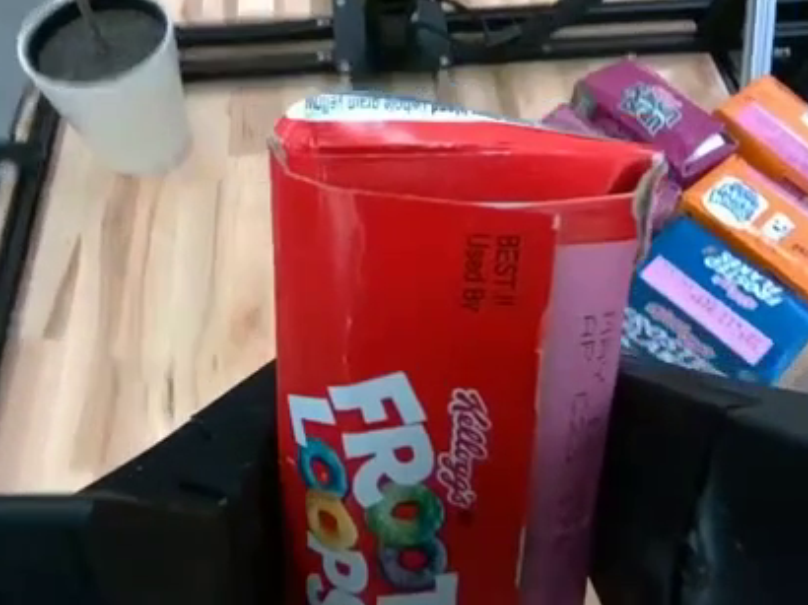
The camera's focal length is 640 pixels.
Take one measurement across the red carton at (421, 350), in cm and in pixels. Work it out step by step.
Actual size: about 3.8 cm
Opposite edges: (279, 348), (618, 354)
Size in pixels = sqrt((618 - 279)^2 + (354 - 348)^2) = 339 px
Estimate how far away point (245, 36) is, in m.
0.739
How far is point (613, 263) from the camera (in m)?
0.068
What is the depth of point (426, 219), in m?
0.064
